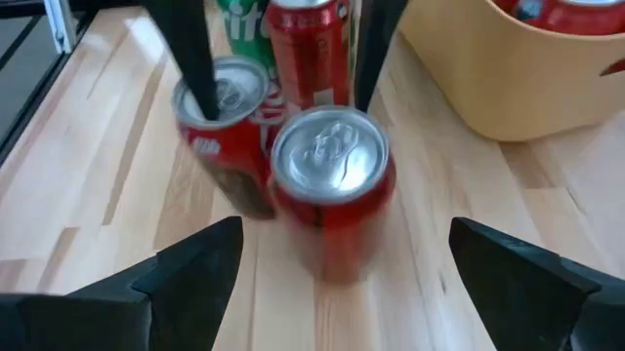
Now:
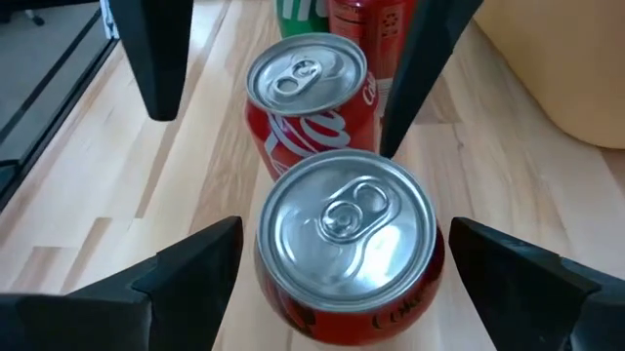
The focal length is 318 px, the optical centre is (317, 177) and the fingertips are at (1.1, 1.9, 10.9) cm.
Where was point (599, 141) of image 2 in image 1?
[498, 136]
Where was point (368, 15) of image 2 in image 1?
[302, 40]
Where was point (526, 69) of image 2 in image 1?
[441, 77]
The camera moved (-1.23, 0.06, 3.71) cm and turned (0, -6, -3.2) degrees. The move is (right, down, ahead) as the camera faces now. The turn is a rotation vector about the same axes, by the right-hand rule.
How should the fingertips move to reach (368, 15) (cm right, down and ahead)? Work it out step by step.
Same point in image 1: (302, 40)
Lens distortion: small
Without the rotation = (302, 40) rotated by (0, 6, 3.2) degrees = (343, 40)
Shift in x = 343 - 368 = -25 px
Pixels from centre = 343 - 317 = 26 px
Depth = (focal length · move right - pixels from centre · move ahead) / shift = (318 · (-1.23) - 26 · 3.71) / (-25) = (-391.14 - 96.46) / (-25) = -487.6 / (-25) = 19.5 cm
Right of the camera ≈ 3.2 cm
Down from the camera ≈ -10.1 cm
From the fingertips = (right, down, depth) - fingertips = (3.2, -10.1, 19.5) - (1.1, 1.9, 10.9) = (2.1, -12.0, 8.6) cm
Would the fingertips close on that exact spot? no
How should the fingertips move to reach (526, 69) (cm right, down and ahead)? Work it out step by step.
Same point in image 1: (441, 77)
Lens distortion: small
Without the rotation = (441, 77) rotated by (0, 6, 3.2) degrees = (487, 80)
Shift in x = 487 - 526 = -39 px
Pixels from centre = 487 - 317 = 170 px
Depth = (focal length · move right - pixels from centre · move ahead) / shift = (318 · (-1.23) - 170 · 3.71) / (-39) = (-391.14 - 630.7) / (-39) = -1021.84 / (-39) = 26.2 cm
Right of the camera ≈ 17.5 cm
Down from the camera ≈ -9.1 cm
From the fingertips = (right, down, depth) - fingertips = (17.5, -9.1, 26.2) - (1.1, 1.9, 10.9) = (16.4, -11.0, 15.3) cm
Would the fingertips close on that exact spot? no
